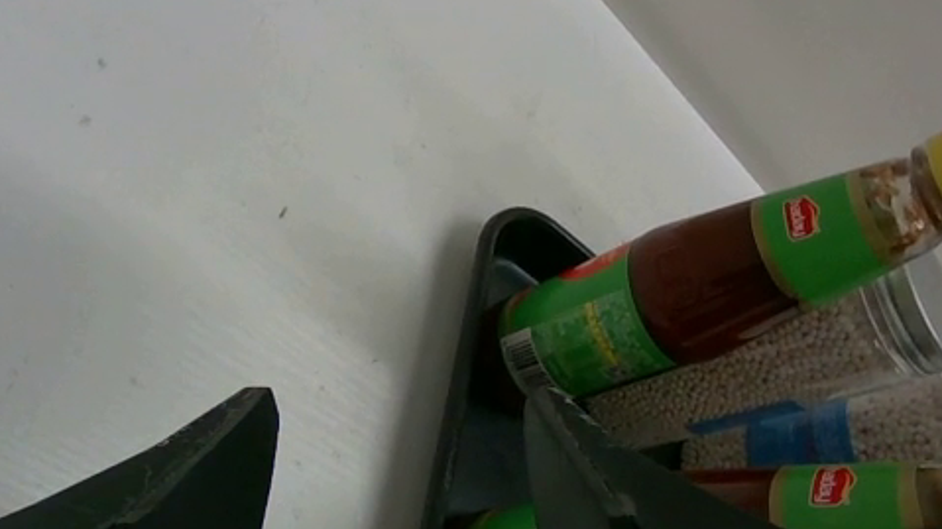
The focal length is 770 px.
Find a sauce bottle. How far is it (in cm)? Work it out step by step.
Position in the image: (708, 280)
Edge pixels: (719, 211), (760, 332)
Apparent span = √((760 − 719)² + (332 − 211)²) = 128 px
Actual span ≈ 4.3 cm
Distance = focal length × actual span / apparent span = 770 × 4.3 / 128 = 25.9 cm
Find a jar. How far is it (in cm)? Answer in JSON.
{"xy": [897, 329], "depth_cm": 27.2}
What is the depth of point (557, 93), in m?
0.457
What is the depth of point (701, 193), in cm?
54.6
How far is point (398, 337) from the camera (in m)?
0.306
